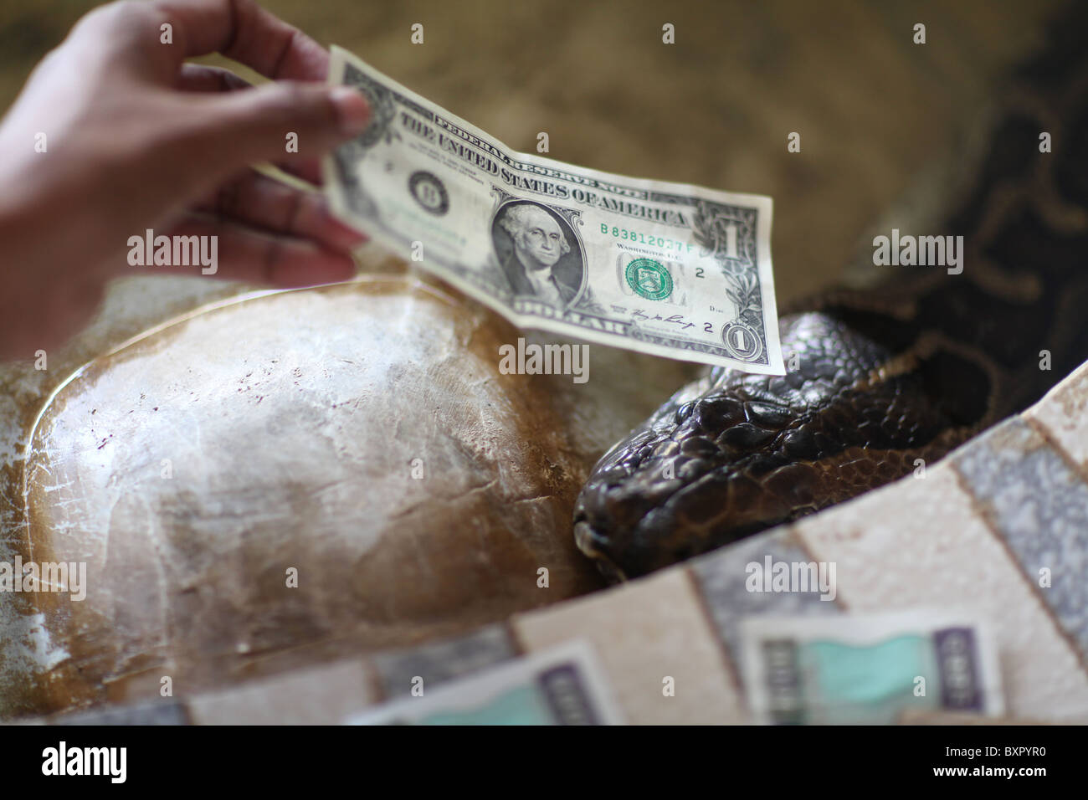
Q1. For this image, is the teal patterned banknote at (511, 695) less than 0.16m away from the camera?
A1. no

Q2. How far from the teal patterned banknote at (511, 695) is the one dollar bill at (559, 233) (metres)? Answer in a sentence.
A2. Taking depth into account, the one dollar bill at (559, 233) and the teal patterned banknote at (511, 695) are 0.16m apart.

Q3. Checking: how far is the one dollar bill at (559, 233) from my camera right now (metres)? Answer in a sentence.
A3. The one dollar bill at (559, 233) is at a depth of 0.35m.

Q4. Tell me the distance between point (317, 552) and point (30, 264). I need it in metres. Answer in a sentence.
A4. The actual distance between point (317, 552) and point (30, 264) is close to 0.11m.

Q5. What is the distance between the camera and point (356, 380) (metres)? Answer in a sentence.
A5. From where the picture was taken, point (356, 380) is about 0.35m away.

Q6. how far away is point (30, 264) from the camera in this shot
I need it in metres. Answer in a sentence.
A6. Judging by eye, point (30, 264) is 0.27m from the camera.

